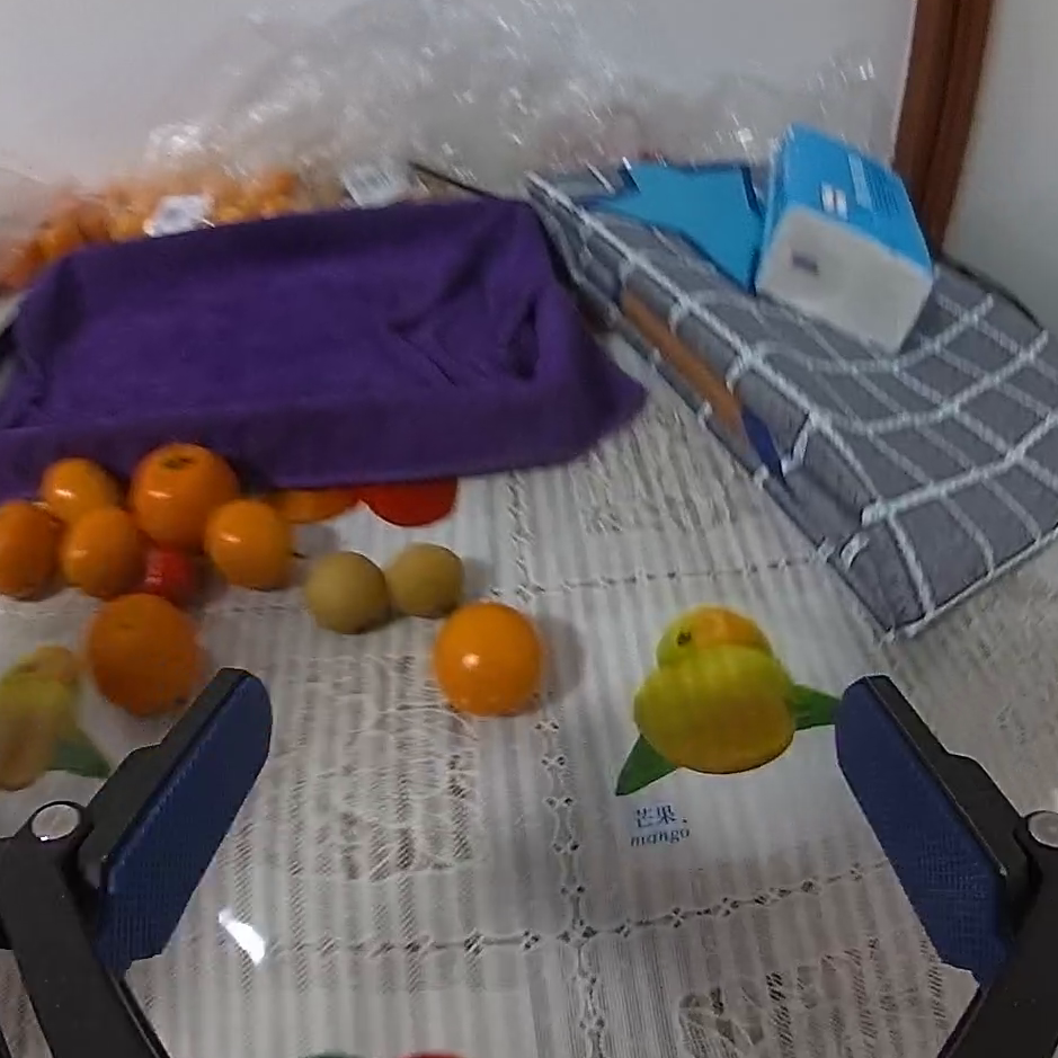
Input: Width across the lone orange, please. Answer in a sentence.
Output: The breadth of the lone orange is about 3.4 cm.
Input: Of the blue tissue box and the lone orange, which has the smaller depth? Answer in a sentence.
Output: Of the lone orange and the blue tissue box, the one nearer the lens is the lone orange.
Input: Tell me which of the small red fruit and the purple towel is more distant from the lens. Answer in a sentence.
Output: Of the two, the small red fruit and the purple towel, the farther is the purple towel.
